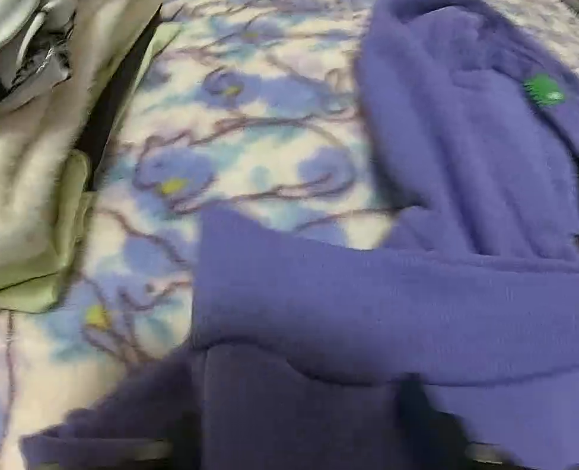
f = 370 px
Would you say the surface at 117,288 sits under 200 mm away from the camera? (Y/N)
Y
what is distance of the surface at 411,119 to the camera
about 18.1 cm
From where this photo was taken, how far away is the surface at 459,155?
about 17.9 cm
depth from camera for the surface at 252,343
about 10.9 cm
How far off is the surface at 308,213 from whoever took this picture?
about 17.1 cm
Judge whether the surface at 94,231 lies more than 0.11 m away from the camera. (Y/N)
Y
